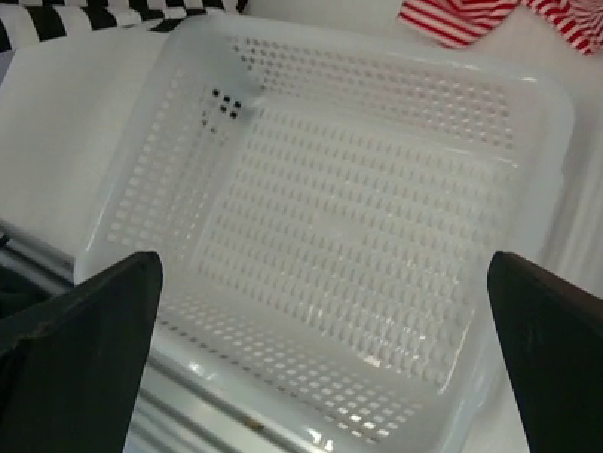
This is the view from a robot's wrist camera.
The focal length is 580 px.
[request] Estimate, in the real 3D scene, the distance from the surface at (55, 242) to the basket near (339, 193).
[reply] About 35.9 cm
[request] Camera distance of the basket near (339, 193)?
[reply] About 50.7 cm
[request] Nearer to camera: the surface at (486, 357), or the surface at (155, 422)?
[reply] The surface at (486, 357)
